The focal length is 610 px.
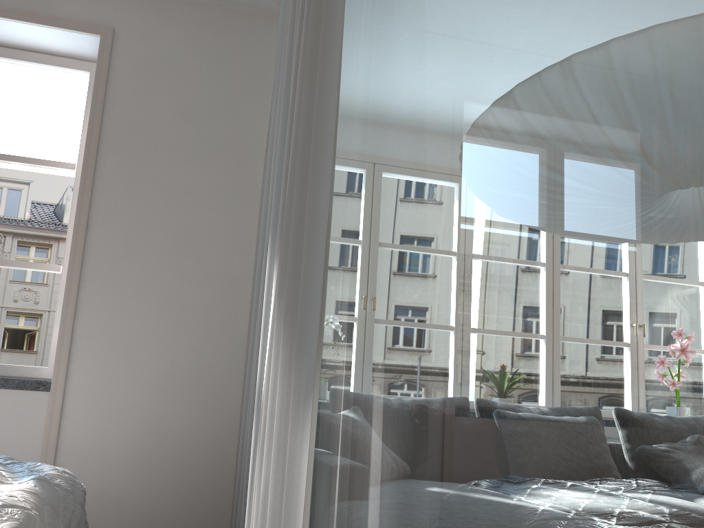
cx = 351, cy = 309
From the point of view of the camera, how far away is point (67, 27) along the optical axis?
292 centimetres

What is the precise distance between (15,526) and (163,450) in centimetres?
154

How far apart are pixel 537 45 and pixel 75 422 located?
8.65 feet

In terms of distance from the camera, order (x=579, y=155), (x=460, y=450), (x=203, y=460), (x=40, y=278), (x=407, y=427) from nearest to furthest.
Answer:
1. (x=579, y=155)
2. (x=460, y=450)
3. (x=407, y=427)
4. (x=203, y=460)
5. (x=40, y=278)

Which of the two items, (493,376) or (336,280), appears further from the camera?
(336,280)

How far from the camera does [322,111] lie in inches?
49.6

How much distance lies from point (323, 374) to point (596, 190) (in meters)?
1.10

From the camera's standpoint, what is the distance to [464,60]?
749 mm

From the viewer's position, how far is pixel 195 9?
10.2ft

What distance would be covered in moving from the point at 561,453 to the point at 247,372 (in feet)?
6.49

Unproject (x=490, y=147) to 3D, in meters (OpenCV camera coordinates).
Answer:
(0.15, -0.17, 0.65)

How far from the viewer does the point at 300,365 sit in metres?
1.16

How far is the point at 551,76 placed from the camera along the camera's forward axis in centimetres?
54

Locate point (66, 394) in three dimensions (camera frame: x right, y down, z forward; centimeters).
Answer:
(-126, 37, 269)

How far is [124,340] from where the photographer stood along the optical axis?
109 inches

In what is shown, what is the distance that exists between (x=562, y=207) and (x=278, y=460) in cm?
79

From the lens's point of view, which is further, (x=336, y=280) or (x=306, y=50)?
(x=336, y=280)

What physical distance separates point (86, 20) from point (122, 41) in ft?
0.62

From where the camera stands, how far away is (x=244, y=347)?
290cm

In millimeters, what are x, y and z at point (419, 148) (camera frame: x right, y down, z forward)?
(100, -237, 895)

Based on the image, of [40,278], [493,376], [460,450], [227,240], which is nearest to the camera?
[493,376]

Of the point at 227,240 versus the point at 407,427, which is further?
the point at 227,240

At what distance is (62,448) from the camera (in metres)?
2.65
